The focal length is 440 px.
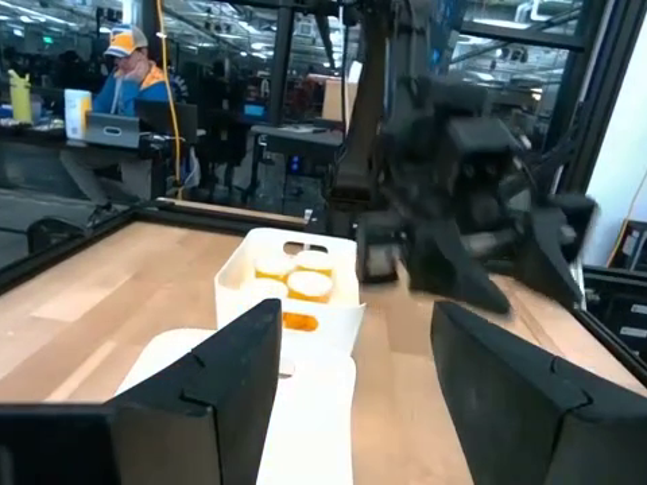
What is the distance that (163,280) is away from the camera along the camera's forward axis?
0.564 meters

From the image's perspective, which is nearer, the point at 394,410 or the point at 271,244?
the point at 394,410

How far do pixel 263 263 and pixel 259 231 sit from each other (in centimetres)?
7.9

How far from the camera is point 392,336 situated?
1.677ft

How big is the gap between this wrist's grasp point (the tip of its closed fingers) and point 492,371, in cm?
4.1

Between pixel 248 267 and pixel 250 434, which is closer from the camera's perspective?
pixel 250 434

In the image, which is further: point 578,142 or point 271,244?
point 578,142

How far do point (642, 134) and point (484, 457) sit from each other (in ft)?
10.543

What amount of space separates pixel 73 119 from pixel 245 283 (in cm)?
204.4

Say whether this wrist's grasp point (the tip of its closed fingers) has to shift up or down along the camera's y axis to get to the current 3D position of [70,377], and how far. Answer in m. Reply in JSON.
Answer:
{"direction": "down", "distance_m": 0.095}

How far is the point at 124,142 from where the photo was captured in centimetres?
204.1

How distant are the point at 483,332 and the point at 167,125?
249.4 cm

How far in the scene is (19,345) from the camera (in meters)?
0.396

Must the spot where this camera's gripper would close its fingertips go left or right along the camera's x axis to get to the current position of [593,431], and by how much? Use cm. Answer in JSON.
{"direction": "right", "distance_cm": 2.3}

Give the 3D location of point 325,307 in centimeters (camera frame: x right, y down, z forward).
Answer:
(0.2, 5.6, 37.7)

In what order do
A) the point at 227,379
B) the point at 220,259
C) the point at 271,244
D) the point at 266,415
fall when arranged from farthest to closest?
the point at 220,259
the point at 271,244
the point at 266,415
the point at 227,379

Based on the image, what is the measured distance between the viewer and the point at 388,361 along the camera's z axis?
0.459 m

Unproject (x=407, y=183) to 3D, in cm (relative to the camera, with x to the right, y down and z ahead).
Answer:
(7.4, -5.1, 38.4)

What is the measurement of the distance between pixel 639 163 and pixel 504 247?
297.6cm

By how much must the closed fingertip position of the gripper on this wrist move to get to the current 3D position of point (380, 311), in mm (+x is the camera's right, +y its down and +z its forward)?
(66, 71, 461)

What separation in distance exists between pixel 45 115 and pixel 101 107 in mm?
476

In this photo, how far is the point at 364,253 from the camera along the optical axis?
0.306 metres

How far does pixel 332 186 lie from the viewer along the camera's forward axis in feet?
2.357

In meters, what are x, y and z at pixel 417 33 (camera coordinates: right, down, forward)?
(0.106, -0.237, 0.495)

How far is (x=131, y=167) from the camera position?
2.371m

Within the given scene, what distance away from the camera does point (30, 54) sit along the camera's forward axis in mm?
3014

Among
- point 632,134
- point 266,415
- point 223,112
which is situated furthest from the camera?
point 223,112
